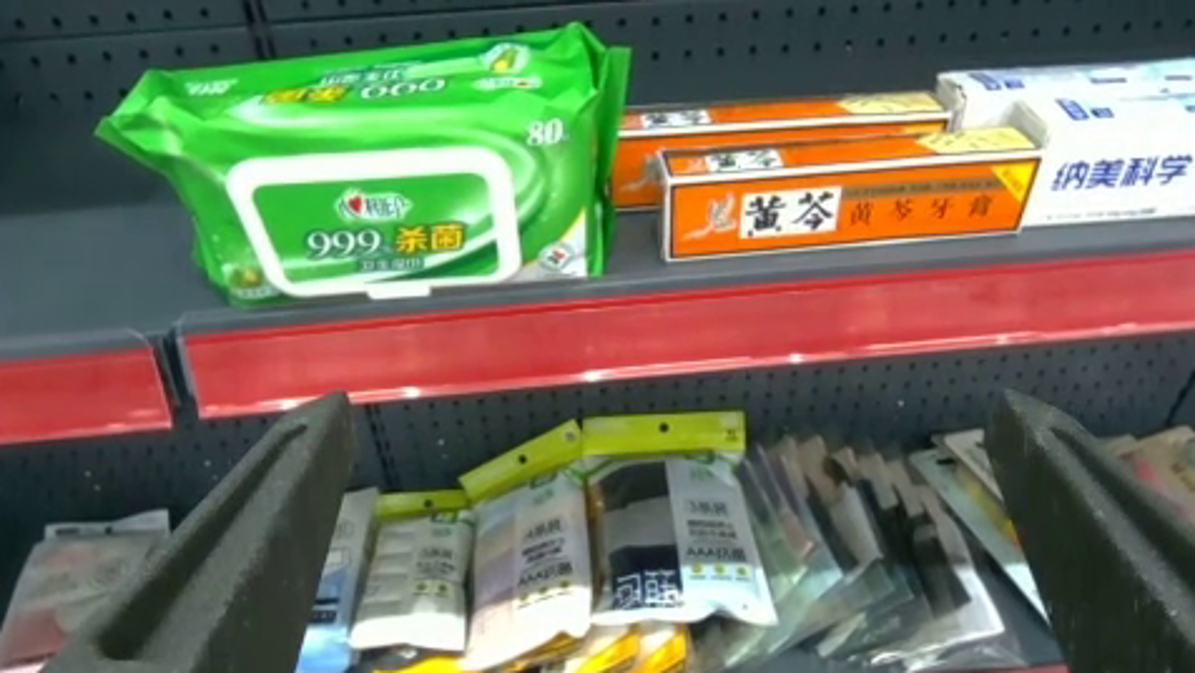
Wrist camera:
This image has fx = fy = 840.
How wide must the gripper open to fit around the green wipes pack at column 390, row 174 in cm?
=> 10.5 cm.
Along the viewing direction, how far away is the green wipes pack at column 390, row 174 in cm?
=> 33.9 cm.
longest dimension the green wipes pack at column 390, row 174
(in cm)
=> 18.6 cm.
